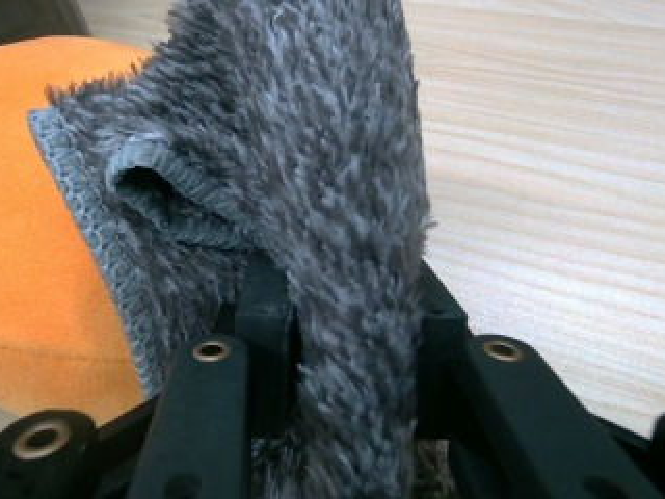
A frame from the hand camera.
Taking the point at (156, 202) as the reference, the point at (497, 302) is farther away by 9.4 centimeters.
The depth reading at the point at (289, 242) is 7.5 centimeters.
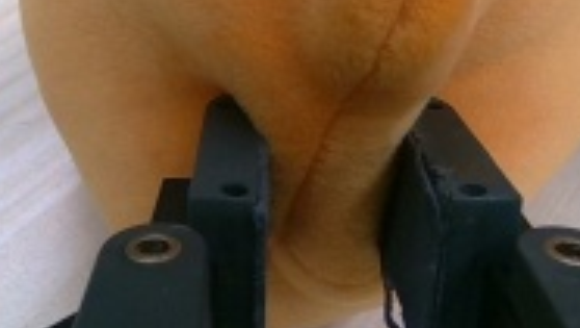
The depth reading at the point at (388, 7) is 7.3 centimeters.
